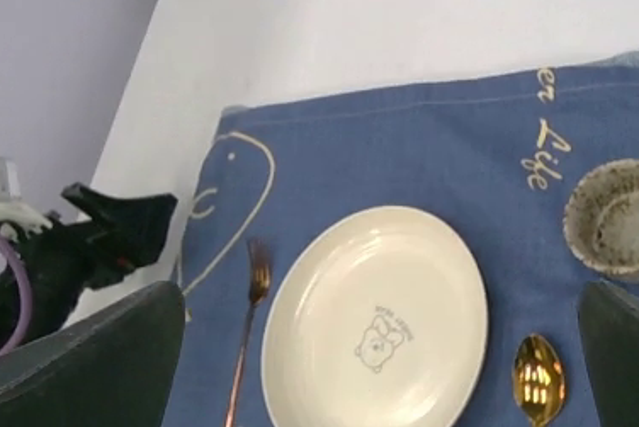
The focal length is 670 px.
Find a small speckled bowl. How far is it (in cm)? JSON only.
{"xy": [624, 223], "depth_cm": 42.5}
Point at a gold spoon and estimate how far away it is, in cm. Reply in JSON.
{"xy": [537, 368], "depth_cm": 41.0}
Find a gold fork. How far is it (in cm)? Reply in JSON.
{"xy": [257, 254], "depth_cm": 61.4}
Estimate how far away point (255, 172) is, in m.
0.662
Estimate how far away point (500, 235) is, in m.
0.475
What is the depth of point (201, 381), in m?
0.595
